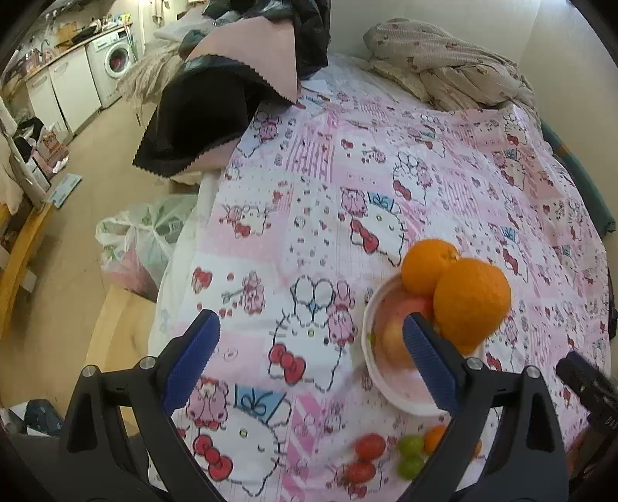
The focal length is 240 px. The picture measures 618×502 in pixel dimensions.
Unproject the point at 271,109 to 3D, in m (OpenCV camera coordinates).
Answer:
(-0.080, -0.282, 0.423)

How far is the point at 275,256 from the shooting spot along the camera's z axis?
0.30 meters

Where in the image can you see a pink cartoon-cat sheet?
(309, 185)

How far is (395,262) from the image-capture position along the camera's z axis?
0.33 metres

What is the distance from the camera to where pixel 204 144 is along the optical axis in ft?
1.15

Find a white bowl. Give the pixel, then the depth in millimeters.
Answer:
(370, 370), 222 millimeters

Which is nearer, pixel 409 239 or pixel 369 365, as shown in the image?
pixel 369 365

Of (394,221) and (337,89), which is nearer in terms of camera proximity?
(394,221)

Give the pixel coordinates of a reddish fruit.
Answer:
[398,328]

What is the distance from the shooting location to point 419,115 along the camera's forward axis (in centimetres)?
64.5

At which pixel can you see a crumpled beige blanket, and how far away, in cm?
(443, 73), 62.4 cm

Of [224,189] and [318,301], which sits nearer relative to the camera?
[318,301]

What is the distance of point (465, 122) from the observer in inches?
24.07

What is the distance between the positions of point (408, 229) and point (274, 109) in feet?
1.15

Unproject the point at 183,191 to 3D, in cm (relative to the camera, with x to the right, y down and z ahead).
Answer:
(-49.2, -21.5, 81.1)

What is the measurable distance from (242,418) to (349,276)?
21.6 centimetres

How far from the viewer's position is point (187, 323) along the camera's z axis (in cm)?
23.9

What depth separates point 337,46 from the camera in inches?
39.37

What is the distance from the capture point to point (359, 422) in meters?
0.21

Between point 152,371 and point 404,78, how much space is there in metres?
1.14

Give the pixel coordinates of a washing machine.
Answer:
(116, 61)

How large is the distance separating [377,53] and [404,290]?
105.7 cm

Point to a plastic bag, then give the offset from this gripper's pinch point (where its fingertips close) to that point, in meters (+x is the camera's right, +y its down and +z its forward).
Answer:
(135, 240), offset (-0.481, -0.054, 0.396)
